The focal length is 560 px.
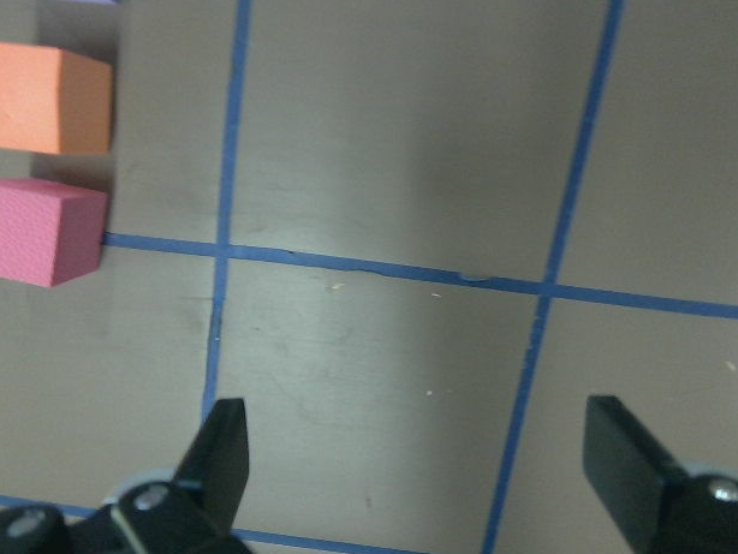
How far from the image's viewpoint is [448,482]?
1.457 ft

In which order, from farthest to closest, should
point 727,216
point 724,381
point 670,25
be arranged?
point 724,381, point 727,216, point 670,25

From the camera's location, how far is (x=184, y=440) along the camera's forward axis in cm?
44.6

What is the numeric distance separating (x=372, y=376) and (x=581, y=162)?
215mm

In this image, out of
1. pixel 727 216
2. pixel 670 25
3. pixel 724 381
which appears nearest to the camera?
pixel 670 25

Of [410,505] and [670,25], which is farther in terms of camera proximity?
[410,505]

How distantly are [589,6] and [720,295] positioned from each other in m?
0.22

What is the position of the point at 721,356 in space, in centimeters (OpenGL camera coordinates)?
(26.0, -5.8, -41.0)

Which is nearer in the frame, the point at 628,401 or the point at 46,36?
the point at 46,36

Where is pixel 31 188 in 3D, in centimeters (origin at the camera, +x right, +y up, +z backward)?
(-21.6, 5.7, -36.1)

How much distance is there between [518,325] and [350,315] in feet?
0.41

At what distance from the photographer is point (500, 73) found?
373 mm

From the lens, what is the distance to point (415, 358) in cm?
42.2

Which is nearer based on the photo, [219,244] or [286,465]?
[219,244]

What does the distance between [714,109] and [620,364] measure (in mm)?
188

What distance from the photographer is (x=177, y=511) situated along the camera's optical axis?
0.10 metres

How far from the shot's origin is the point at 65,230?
0.36 meters

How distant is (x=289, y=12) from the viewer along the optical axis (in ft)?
1.22

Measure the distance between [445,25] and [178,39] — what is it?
0.18 metres

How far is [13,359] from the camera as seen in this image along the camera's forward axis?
43.6 cm

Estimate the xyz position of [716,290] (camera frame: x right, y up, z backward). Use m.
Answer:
(0.250, -0.010, -0.400)

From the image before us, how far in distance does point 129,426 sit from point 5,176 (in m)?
0.21

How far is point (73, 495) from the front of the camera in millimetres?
462
